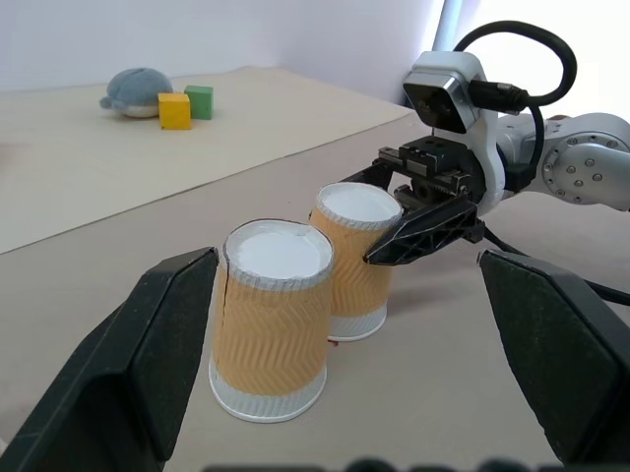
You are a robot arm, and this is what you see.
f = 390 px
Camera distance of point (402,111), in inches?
~31.0 in.

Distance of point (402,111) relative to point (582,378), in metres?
~0.787 m.

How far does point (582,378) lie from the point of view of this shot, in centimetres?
~6.5 cm.

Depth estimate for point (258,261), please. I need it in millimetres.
~180 mm.

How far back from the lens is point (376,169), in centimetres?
~29.8 cm.

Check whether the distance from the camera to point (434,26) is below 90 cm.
No.

